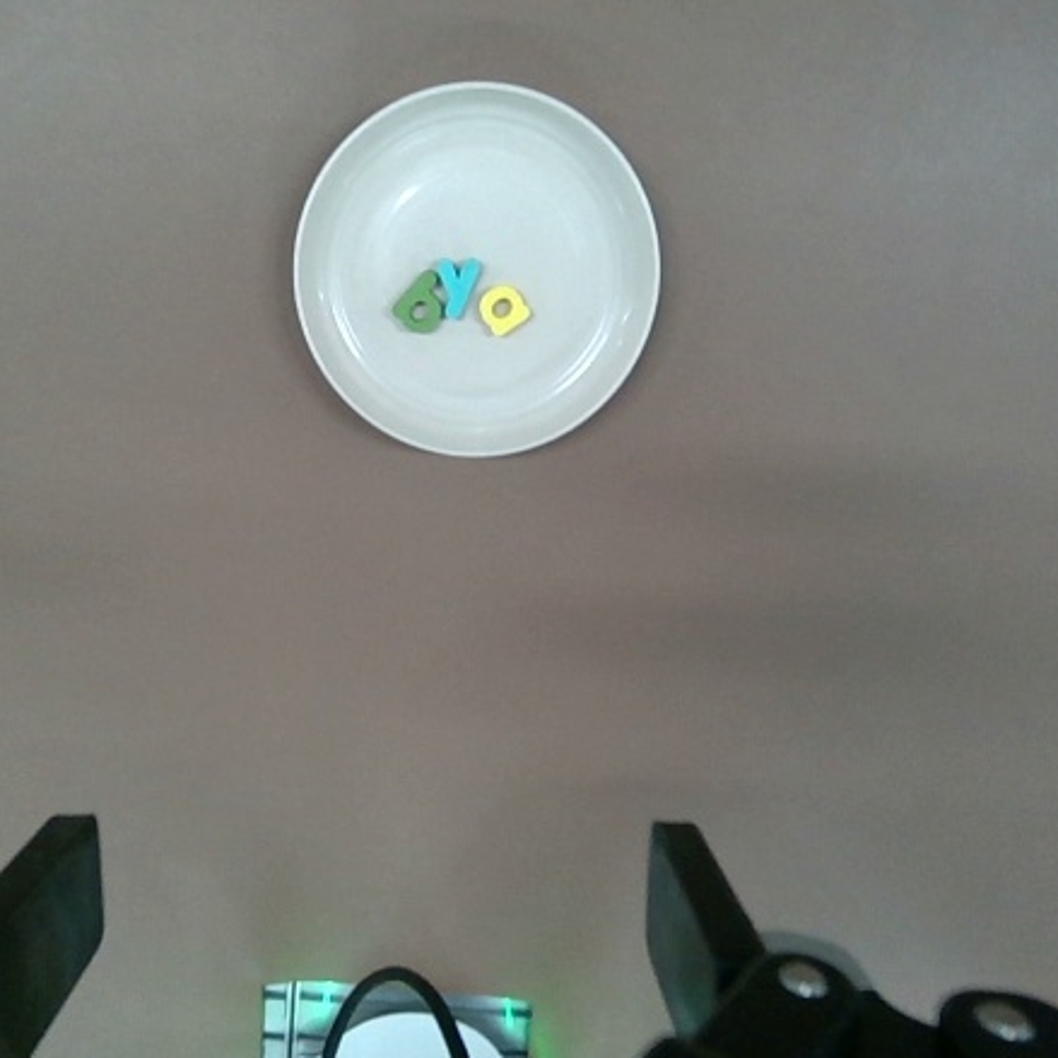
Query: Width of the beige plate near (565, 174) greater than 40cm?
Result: No
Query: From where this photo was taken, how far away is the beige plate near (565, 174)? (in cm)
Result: About 50.3cm
